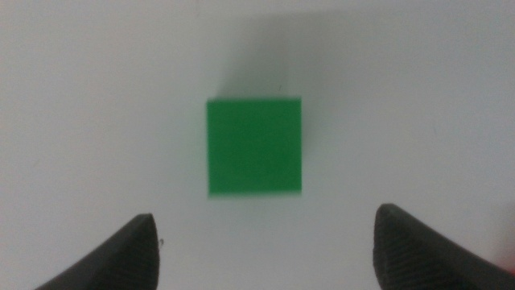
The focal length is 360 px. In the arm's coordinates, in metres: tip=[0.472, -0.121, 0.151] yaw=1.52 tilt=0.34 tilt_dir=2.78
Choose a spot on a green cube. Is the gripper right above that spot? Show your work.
Green cube: pixel (254, 152)
Where the gripper would land: (245, 185)
Error right in the image ≈ 0.001 m
Error up in the image ≈ 0.024 m
Image right, in the arm's axes = (cos(yaw), sin(yaw)) = (cos(1.52), sin(1.52)) = (0.051, 0.999)
Image up, in the arm's axes = (-sin(yaw), cos(yaw)) = (-0.999, 0.051)
Move = error right × image right + error up × image up = 0.001 × (0.051, 0.999) + 0.024 × (-0.999, 0.051) = (-0.024, 0.002) m
Goal = tip + move = (0.472, -0.121) + (-0.024, 0.002) = (0.448, -0.119) m
Length of the move = √((-0.024)² + 0.002²) = 0.024 m
Lined up (within 0.02 m)? 0.024 ≥ 0.02, so no
